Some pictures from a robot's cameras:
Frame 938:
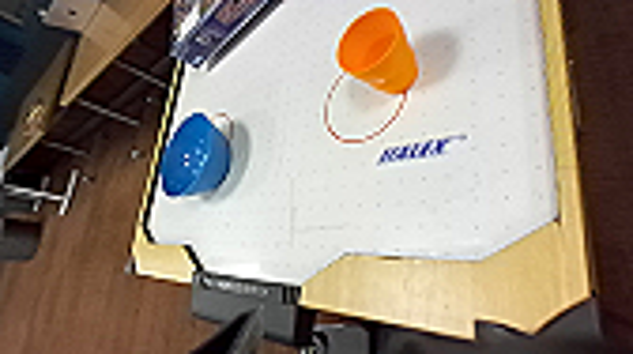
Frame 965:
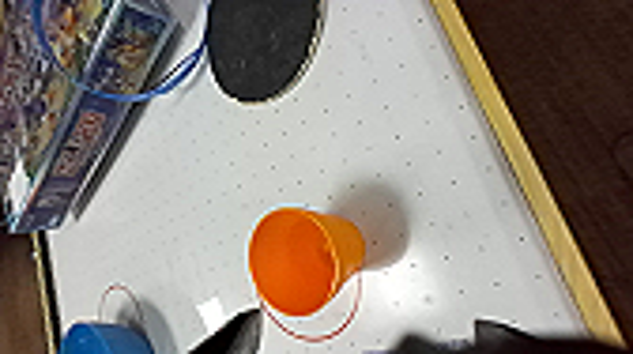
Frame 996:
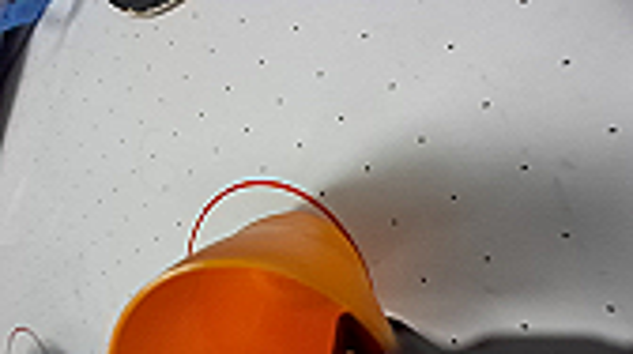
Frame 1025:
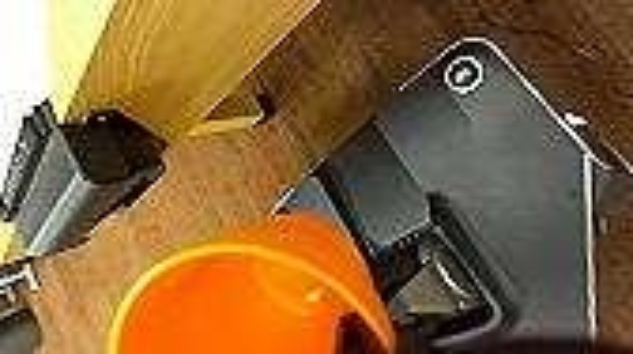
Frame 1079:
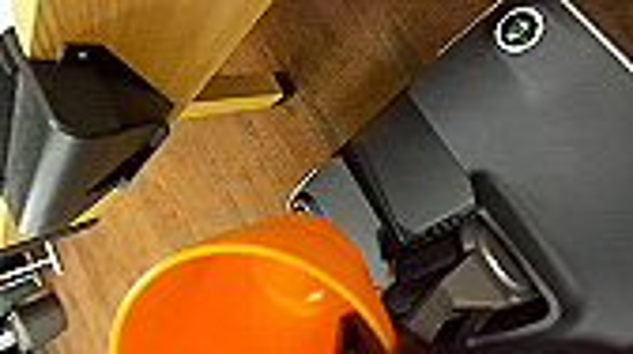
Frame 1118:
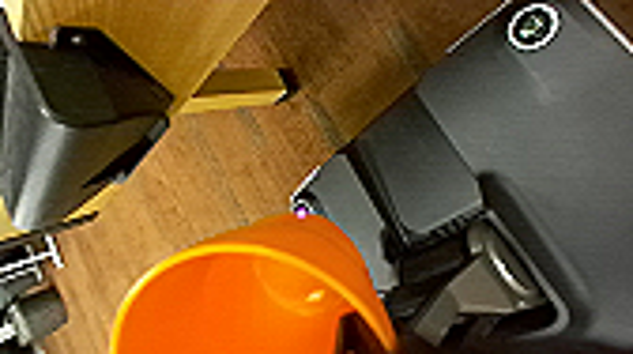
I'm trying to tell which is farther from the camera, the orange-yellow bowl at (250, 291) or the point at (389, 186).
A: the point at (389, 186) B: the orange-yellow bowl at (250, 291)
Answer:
A
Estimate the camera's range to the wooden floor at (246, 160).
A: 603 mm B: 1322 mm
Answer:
B
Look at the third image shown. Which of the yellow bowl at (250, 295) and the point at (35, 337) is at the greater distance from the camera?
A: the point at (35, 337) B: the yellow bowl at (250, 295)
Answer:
A
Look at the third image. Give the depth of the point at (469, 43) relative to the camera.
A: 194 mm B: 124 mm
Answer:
B
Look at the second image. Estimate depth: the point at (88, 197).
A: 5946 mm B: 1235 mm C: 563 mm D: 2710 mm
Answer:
C
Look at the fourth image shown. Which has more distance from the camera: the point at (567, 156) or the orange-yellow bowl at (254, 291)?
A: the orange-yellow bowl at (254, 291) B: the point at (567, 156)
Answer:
B
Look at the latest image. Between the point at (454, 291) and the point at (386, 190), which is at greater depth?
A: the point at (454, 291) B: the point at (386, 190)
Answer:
B
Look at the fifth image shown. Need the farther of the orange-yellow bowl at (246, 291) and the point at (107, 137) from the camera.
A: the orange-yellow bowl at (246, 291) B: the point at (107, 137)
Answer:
B
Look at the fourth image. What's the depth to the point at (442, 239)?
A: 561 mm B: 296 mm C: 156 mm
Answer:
A
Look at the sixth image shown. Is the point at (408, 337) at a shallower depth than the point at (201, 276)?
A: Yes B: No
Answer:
A
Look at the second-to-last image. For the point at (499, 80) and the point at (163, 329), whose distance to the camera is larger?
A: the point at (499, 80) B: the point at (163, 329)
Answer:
A
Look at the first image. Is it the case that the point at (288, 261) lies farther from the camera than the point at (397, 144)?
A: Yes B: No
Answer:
A
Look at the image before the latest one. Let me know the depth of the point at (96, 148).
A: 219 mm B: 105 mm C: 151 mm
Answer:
A
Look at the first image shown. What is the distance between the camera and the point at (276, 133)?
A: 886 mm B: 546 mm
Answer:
B
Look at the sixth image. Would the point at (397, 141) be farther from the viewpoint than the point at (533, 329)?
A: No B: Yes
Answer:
B
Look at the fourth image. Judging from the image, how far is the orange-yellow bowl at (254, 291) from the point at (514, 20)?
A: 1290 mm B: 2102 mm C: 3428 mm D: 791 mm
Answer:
D
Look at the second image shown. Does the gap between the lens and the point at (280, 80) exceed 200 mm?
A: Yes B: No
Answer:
A
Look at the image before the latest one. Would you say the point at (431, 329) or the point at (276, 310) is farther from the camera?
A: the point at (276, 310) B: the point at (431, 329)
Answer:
B
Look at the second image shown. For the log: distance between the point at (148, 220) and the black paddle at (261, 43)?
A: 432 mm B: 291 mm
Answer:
B
